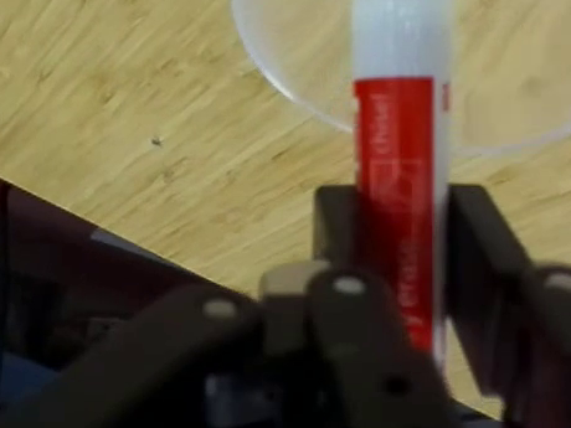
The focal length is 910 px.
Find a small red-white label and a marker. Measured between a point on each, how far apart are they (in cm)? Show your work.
Small red-white label: pixel (395, 142), depth ≈ 15.5 cm
Marker: pixel (400, 11), depth ≈ 15.6 cm
Difference across the image ≈ 2.2 cm
Depth difference = 15.6 − 15.5 = 0.1 cm
Straight-line distance = √(difference across the image² + depth difference²) = √(2.2² + 0.1²) = 2.2 cm
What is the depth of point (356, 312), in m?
0.120
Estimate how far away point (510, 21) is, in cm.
20.0
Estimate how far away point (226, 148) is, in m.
0.485
